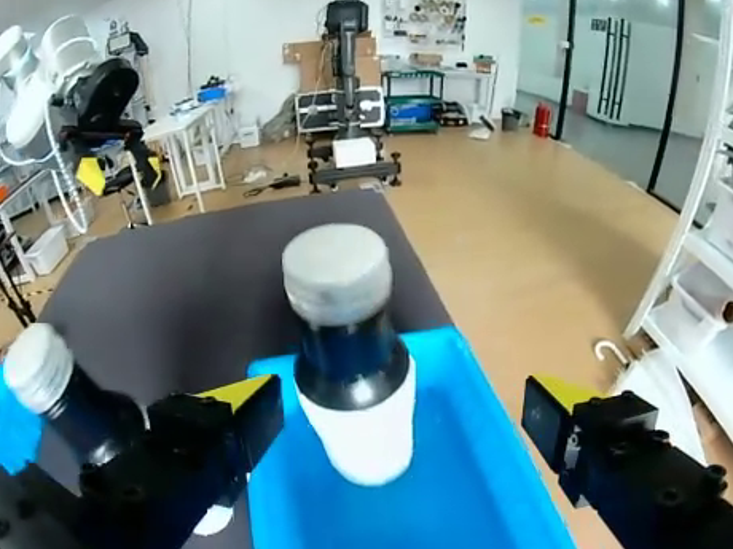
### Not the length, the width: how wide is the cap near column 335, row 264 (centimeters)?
Approximately 3.8 cm.

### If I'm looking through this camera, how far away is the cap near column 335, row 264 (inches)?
Approximately 4.5 in.

